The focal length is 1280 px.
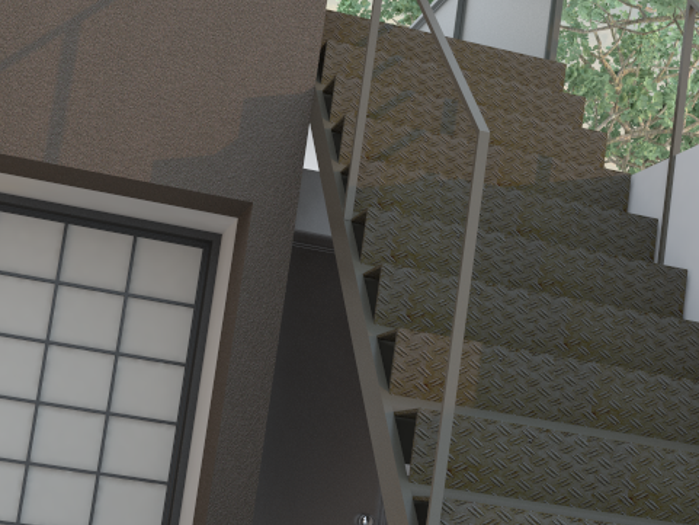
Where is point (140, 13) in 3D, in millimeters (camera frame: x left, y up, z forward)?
(796, 938, 4931)

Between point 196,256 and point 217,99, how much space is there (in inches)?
36.1

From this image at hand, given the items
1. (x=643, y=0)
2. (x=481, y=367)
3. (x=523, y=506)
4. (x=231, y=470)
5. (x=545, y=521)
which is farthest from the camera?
(x=643, y=0)

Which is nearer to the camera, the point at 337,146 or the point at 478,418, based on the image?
the point at 478,418

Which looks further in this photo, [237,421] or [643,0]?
[643,0]

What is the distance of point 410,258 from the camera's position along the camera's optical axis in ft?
13.3

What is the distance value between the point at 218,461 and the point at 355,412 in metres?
0.81

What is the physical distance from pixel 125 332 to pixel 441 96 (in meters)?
1.66

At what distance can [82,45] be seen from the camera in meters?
4.85

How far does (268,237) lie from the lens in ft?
16.2

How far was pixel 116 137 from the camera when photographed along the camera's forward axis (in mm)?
4830

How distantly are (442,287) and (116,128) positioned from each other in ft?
5.41

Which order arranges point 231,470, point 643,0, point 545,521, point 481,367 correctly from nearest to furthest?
point 545,521 < point 481,367 < point 231,470 < point 643,0

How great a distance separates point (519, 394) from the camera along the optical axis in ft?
11.7

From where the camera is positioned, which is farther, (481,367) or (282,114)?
(282,114)

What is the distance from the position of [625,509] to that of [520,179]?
1710mm

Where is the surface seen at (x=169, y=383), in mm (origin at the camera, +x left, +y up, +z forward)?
(782, -523, 5514)

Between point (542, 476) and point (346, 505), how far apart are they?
7.02 ft

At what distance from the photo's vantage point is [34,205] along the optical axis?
5.37 m

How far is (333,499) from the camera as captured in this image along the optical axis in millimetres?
5264

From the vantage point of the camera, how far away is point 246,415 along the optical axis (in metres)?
4.80

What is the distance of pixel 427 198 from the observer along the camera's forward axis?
4.35 meters

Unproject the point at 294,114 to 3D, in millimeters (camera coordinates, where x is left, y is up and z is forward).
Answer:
(217, 570, 5033)
